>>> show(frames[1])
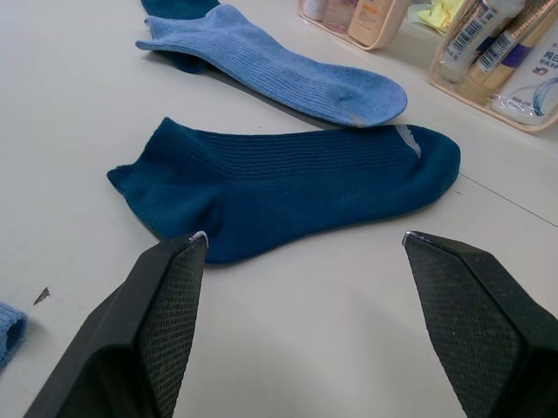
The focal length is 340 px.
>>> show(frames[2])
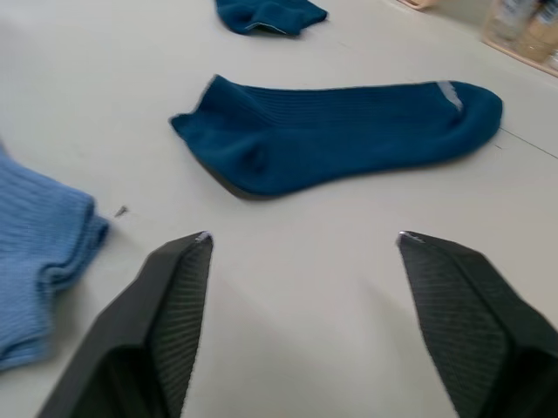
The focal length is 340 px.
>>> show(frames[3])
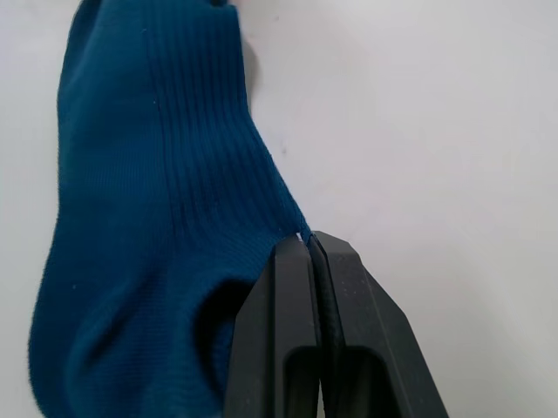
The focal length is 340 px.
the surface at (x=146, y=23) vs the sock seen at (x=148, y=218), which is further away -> the surface at (x=146, y=23)
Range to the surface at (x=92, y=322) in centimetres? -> approx. 9.1 cm
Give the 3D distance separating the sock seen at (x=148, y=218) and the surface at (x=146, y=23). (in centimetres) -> approx. 7.9 cm
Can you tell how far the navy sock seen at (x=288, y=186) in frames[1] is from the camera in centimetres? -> approx. 18.7 cm
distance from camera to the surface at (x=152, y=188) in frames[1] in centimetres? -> approx. 16.6 cm
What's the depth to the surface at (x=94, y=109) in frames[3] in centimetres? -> approx. 12.7 cm
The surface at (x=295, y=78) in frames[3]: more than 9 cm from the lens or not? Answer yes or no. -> yes
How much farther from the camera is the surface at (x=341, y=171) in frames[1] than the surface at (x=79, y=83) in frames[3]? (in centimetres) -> 7.5 cm
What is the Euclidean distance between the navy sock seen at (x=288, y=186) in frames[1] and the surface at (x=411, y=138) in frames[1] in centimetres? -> approx. 11.8 cm
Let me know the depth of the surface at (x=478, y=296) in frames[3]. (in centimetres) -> approx. 9.9 cm
